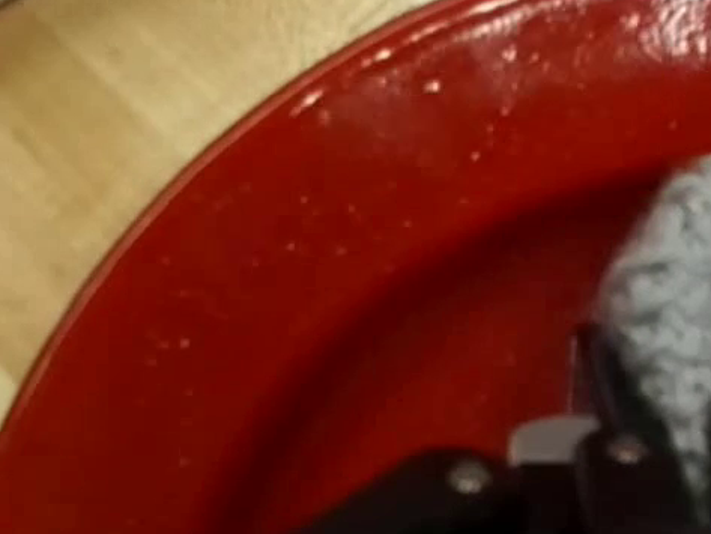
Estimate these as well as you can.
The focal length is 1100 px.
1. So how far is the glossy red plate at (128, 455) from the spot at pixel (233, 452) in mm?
17 mm
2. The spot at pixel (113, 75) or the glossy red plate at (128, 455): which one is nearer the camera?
the glossy red plate at (128, 455)
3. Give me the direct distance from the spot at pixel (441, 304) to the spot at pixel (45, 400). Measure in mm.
67 mm
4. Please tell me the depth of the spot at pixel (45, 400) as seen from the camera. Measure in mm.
183 mm
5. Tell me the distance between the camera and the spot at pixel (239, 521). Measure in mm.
185 mm
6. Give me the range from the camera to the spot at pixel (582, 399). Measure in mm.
157 mm
